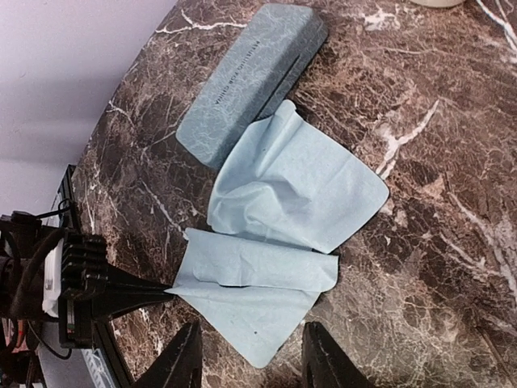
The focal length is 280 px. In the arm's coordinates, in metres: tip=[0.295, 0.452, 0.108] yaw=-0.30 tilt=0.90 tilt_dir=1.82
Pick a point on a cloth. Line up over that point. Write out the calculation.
Cloth: at (254, 288)
Where the gripper would land: (331, 306)
Error right in the picture: about -0.059 m
Error up in the picture: about 0.012 m
Picture right, in the arm's axes = (cos(yaw), sin(yaw)) = (cos(-0.30), sin(-0.30)) = (0.955, -0.296)
Picture up, in the arm's axes = (-sin(yaw), cos(yaw)) = (0.296, 0.955)
Move = error right * picture right + error up * picture up = -0.059 * (0.955, -0.296) + 0.012 * (0.296, 0.955) = (-0.053, 0.029) m
New position = tip + move = (0.295, 0.452) + (-0.053, 0.029) = (0.242, 0.481) m
Distance to move = sqrt((-0.053)^2 + 0.029^2) = 0.060 m
Lined up before the move (within 0.02 m)? 0.060 >= 0.02, so no
